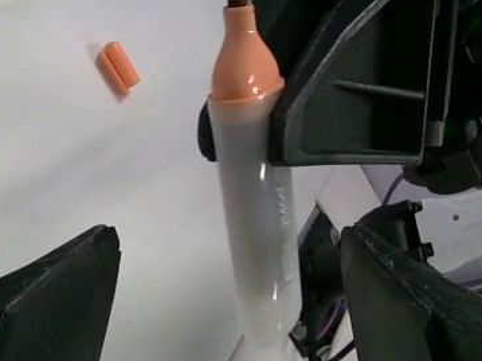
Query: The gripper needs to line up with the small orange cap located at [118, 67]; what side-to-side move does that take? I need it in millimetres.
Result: left by 102 mm
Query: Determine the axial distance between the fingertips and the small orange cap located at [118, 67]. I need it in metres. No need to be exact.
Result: roughly 0.27 m
